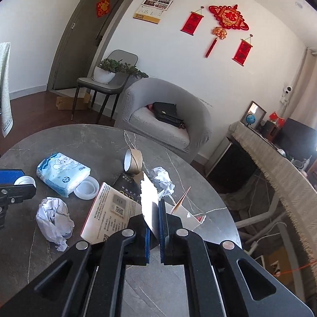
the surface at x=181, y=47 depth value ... 1.25 metres
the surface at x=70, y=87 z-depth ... 2.11 metres
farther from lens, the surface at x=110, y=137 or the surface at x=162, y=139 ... The surface at x=162, y=139
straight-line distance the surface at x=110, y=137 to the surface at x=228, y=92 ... 1.52 metres
